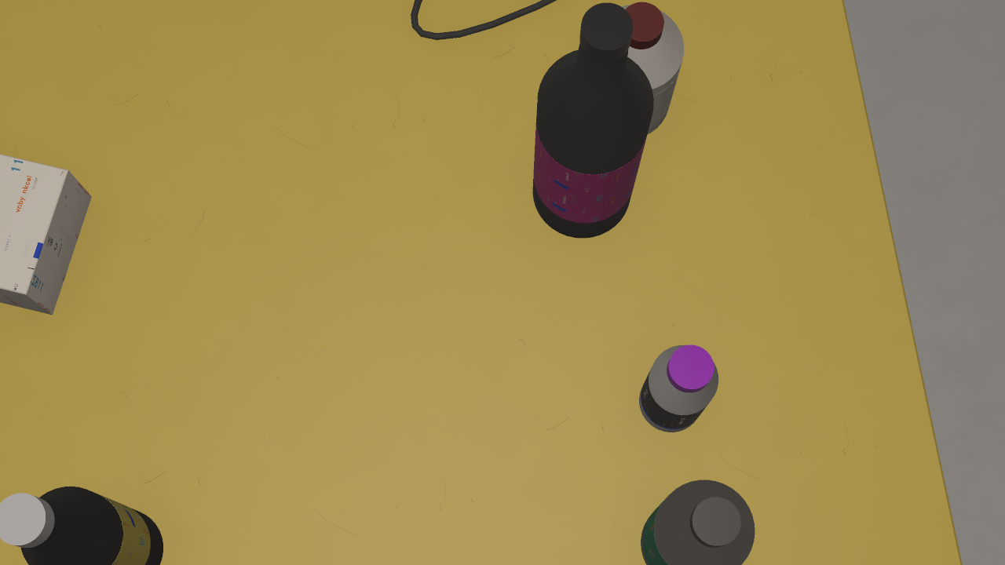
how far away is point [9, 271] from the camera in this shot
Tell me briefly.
I'd say 41.4 in.
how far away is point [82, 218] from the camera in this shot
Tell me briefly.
I'd say 44.2 in.
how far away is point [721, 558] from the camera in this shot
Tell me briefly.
I'd say 36.5 in.
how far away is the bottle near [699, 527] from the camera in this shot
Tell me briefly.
I'd say 35.4 in.
